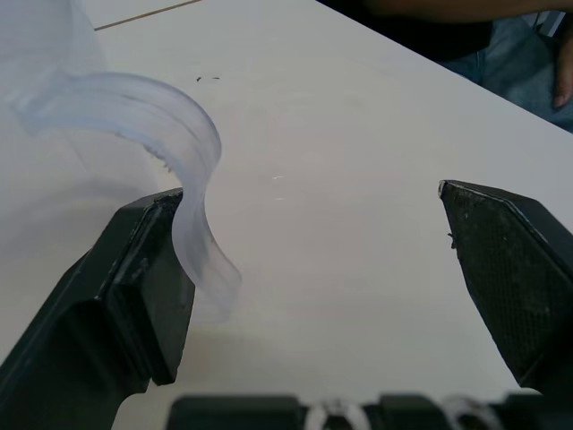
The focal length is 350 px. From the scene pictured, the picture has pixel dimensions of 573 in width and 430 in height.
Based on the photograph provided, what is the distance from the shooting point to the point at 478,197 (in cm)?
8.0

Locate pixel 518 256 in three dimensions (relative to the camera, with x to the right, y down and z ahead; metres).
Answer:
(0.044, 0.008, 0.066)

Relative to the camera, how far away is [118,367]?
0.207 feet

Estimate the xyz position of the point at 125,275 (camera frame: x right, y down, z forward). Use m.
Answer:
(-0.027, 0.010, 0.058)

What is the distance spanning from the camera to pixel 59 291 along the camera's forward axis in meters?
0.06

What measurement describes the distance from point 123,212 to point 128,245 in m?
0.01

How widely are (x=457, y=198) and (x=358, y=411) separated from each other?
62mm

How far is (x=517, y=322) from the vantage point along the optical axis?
0.07 meters

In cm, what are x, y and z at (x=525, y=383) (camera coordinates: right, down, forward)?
(4.5, 3.2, 6.5)

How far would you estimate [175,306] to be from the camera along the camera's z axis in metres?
0.07

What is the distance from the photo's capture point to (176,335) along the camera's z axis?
0.07m

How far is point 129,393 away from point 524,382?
0.07 metres

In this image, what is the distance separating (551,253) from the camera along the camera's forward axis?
59 millimetres

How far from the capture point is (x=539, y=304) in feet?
0.20

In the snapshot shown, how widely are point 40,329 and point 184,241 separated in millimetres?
30

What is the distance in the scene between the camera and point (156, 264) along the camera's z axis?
64mm
